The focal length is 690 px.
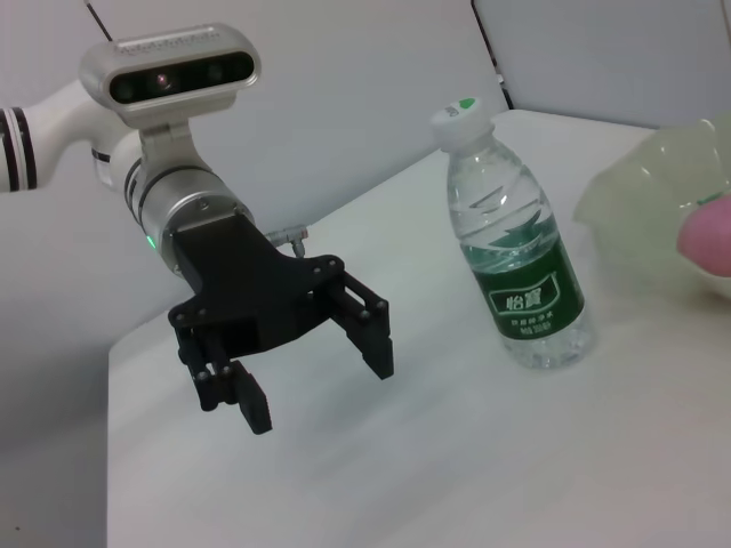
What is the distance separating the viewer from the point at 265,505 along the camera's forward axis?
0.462 metres

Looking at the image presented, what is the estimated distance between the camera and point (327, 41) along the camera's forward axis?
83.6 centimetres

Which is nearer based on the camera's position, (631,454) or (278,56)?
(631,454)

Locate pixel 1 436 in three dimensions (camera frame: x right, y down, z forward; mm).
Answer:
(-439, 191, 825)

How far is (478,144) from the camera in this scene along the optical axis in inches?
15.39

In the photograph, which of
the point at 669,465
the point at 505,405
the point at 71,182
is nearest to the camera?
the point at 669,465

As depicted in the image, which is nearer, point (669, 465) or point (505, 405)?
point (669, 465)

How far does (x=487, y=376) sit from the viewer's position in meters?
0.473

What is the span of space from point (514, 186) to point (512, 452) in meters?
0.155

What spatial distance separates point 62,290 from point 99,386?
0.421ft

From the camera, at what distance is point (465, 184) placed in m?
0.405

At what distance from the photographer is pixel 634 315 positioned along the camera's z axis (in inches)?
18.10

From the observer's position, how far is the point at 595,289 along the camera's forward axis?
50.3cm

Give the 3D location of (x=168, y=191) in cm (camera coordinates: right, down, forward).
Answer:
(-11.7, -4.8, 39.7)

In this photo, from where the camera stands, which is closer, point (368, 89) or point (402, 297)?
point (402, 297)

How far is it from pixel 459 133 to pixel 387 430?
207 millimetres

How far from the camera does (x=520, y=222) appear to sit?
403mm

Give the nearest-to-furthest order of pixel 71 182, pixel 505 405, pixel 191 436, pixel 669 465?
1. pixel 669 465
2. pixel 505 405
3. pixel 191 436
4. pixel 71 182

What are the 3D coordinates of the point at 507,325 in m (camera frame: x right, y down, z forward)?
(0.085, 0.032, 0.440)

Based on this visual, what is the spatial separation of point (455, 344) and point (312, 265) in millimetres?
201

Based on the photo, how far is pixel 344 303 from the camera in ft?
1.129

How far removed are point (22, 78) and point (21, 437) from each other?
0.417 metres
